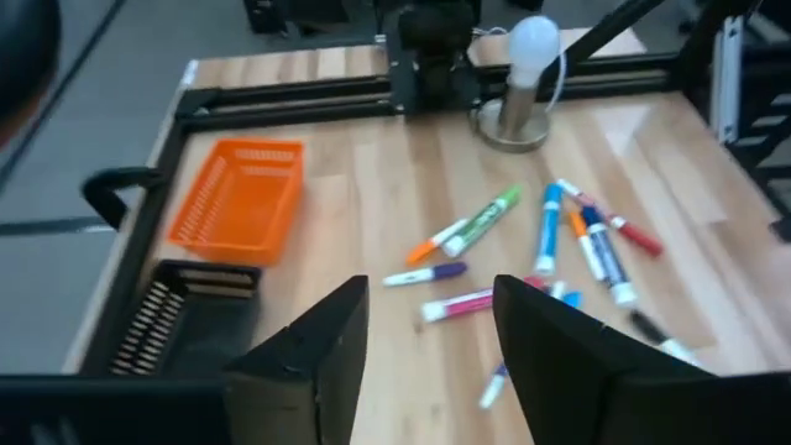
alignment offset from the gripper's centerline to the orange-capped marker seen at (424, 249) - Right by 1 inch / down by 5 inches.
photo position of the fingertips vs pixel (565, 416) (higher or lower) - Higher.
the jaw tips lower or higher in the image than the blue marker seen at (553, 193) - Lower.
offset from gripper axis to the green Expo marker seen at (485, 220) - Move the gripper 3 inches to the right and 4 inches down.
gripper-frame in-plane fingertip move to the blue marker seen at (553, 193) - In the gripper's own frame, pointing the fingers straight at the blue marker seen at (553, 193) calls for a shift of 7 inches to the right and 3 inches down.
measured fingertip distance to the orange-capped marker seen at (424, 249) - 13 inches.
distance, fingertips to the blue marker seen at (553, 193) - 16 inches.
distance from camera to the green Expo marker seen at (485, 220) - 18 inches.
